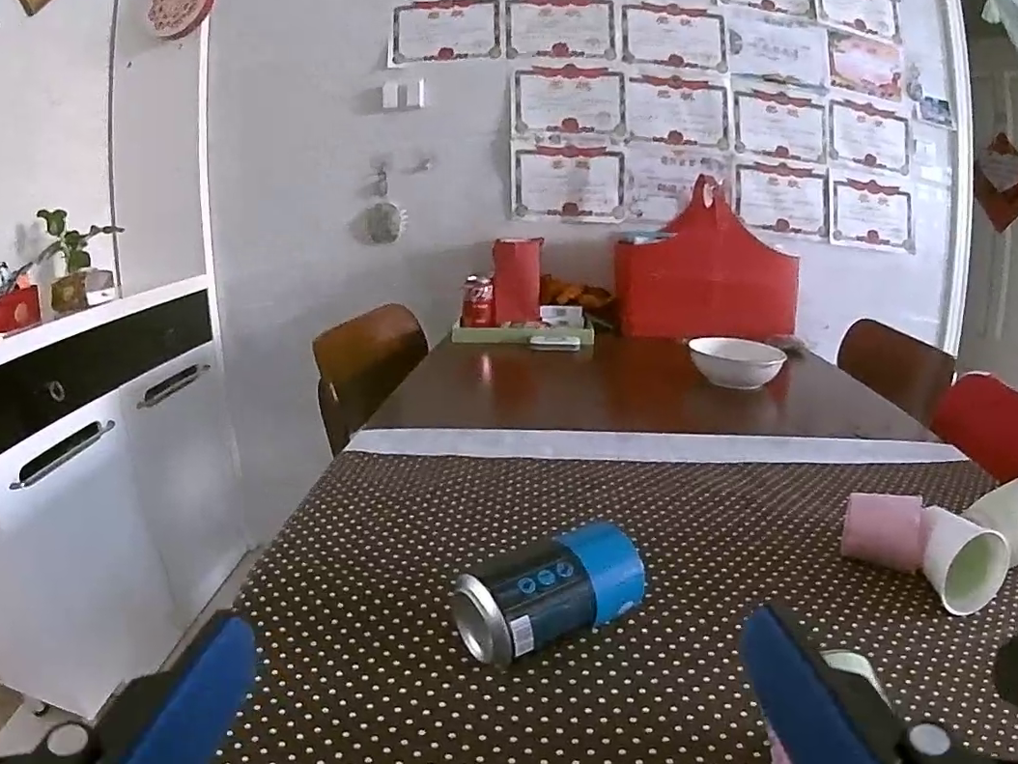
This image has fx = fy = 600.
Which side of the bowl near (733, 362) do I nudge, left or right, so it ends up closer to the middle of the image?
right
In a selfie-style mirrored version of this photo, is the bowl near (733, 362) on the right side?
no
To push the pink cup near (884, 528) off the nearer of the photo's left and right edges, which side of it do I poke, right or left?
left
